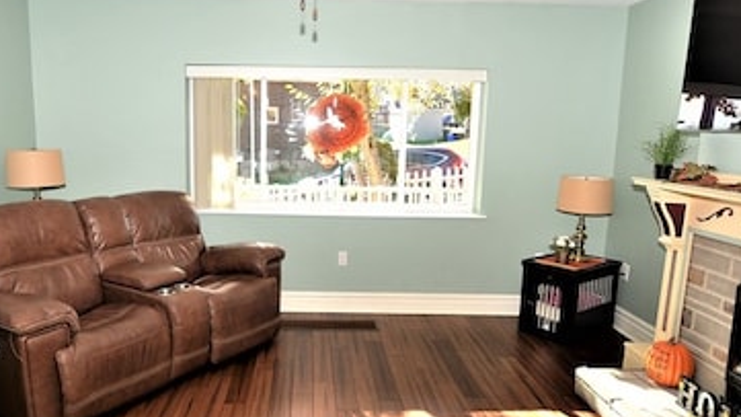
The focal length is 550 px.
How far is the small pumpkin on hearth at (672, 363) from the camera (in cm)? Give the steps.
Opposite edges: (644, 363), (695, 363)
Real size ≈ 28.0 cm
Size in the image = 695 - 644 = 51 px
Depth = focal length · real size / size in the image = 550 · 28.0 / 51 = 302.0 cm
